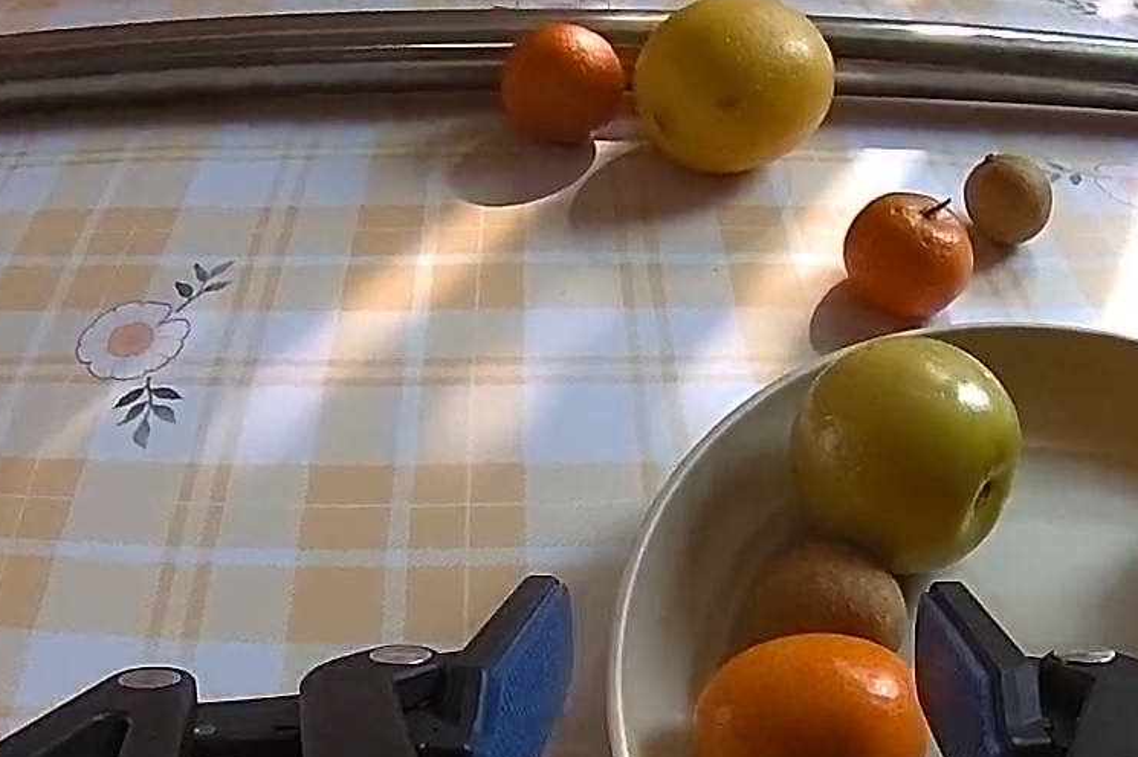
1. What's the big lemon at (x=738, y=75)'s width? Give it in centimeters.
About 5.9 centimeters
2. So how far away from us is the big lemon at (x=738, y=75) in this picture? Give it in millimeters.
About 321 millimeters
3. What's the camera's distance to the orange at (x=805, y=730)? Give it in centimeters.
About 17.0 centimeters
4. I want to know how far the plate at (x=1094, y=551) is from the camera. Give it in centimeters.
About 24.3 centimeters
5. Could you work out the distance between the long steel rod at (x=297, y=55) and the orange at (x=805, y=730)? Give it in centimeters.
About 28.3 centimeters
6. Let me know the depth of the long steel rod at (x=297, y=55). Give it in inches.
About 13.8 inches
